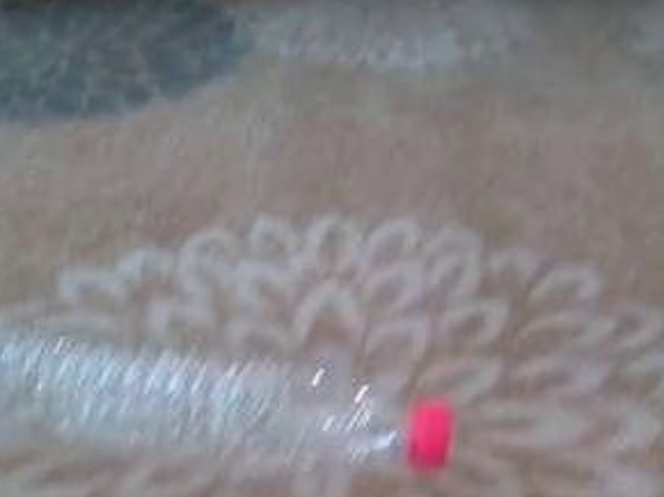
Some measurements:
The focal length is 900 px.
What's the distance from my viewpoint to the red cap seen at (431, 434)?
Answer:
Roughly 40.7 cm
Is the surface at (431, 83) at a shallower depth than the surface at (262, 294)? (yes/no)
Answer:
No
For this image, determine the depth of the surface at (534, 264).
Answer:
Roughly 60.2 cm
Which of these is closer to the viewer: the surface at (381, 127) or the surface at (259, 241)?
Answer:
The surface at (259, 241)
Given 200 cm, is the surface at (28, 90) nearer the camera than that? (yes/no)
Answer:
Yes
